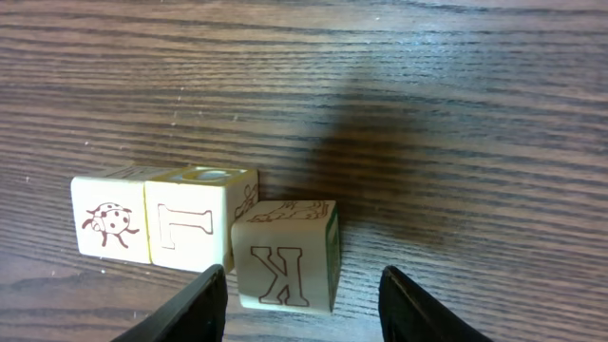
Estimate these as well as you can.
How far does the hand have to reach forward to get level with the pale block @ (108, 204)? About 0.018m
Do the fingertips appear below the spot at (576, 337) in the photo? No
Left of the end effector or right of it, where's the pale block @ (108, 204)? Left
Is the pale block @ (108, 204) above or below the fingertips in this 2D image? Above
